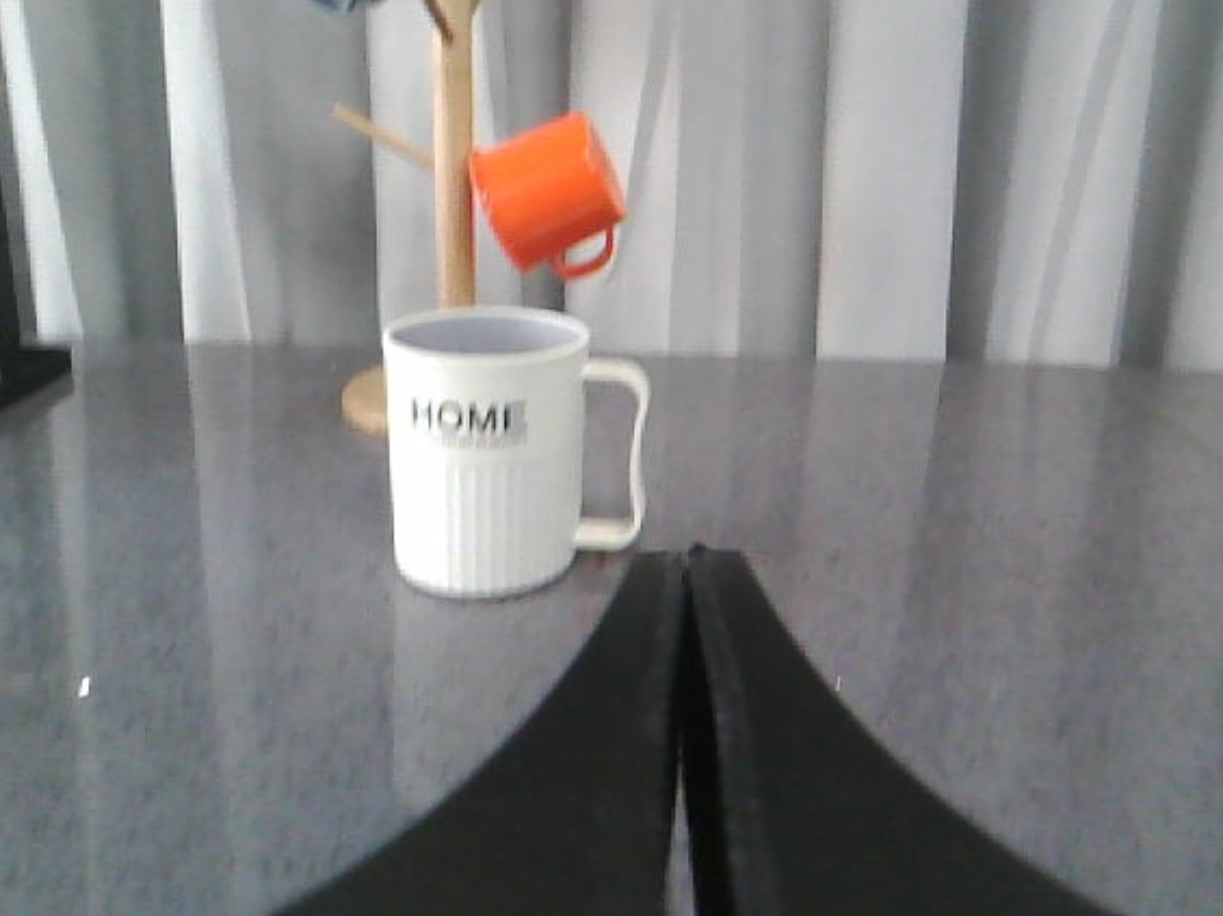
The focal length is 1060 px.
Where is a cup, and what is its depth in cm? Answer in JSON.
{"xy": [483, 380], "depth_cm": 39.7}
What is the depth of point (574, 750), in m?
0.075
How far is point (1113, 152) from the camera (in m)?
0.732
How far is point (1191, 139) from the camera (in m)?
0.764
